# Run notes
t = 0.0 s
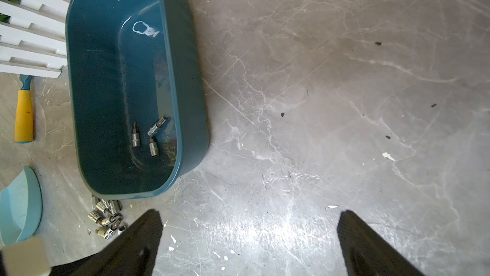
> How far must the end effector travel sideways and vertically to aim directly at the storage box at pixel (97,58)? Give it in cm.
Correction is 21.4 cm to the left and 2.8 cm up.
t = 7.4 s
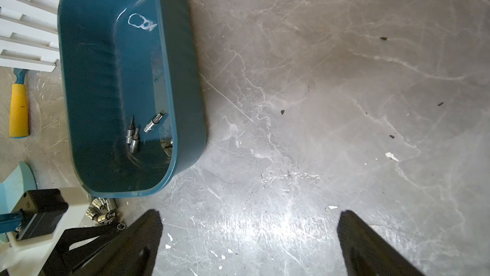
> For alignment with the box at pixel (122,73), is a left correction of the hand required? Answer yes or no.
yes
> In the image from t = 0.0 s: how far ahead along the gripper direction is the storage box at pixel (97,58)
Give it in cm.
Estimated 21.1 cm.
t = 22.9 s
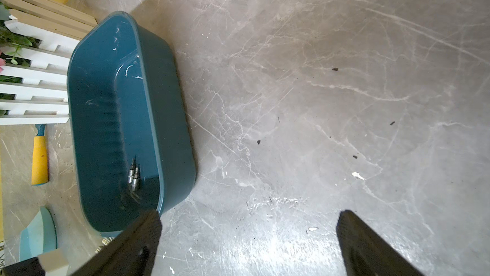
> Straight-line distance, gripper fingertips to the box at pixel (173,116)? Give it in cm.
Something like 17.0 cm.
